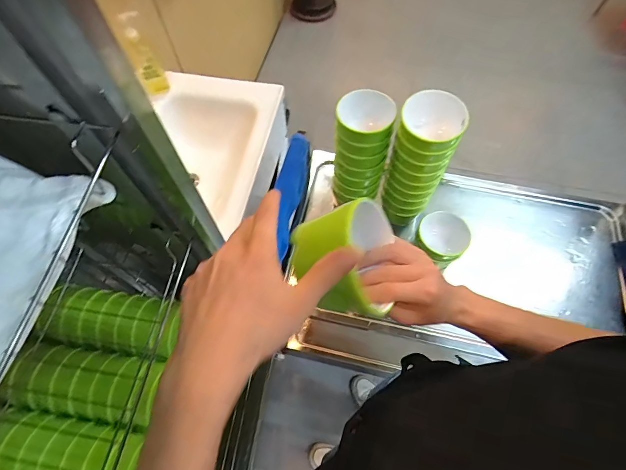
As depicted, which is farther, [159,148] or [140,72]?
[140,72]

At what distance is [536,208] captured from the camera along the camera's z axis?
2.792 feet

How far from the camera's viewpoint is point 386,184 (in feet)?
2.443

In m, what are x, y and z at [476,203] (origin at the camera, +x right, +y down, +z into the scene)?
(0.406, -0.079, 0.879)

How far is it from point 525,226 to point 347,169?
1.593 feet

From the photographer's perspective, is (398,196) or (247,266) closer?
(247,266)

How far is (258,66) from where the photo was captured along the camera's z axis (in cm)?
242.7

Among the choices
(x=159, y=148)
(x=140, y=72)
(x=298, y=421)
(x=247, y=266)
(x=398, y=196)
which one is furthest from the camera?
(x=298, y=421)

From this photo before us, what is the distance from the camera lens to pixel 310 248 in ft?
1.109

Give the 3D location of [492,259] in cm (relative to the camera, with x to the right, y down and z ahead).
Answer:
(46.8, 6.3, 92.4)

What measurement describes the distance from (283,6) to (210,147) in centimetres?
150.4

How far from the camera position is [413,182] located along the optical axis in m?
0.683

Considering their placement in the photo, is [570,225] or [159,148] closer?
[159,148]

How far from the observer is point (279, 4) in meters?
2.051

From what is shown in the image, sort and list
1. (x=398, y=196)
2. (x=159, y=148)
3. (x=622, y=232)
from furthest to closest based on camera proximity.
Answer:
(x=622, y=232) → (x=398, y=196) → (x=159, y=148)

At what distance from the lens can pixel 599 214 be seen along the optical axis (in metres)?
0.834

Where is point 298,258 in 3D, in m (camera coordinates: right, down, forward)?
(-0.014, 0.023, 0.338)

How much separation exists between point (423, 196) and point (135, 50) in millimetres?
816

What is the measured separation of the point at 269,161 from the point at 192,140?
0.226 m

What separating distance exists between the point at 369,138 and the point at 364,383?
97.9 cm

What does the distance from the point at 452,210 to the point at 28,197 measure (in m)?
0.835

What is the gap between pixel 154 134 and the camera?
331mm

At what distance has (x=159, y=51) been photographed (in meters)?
1.192
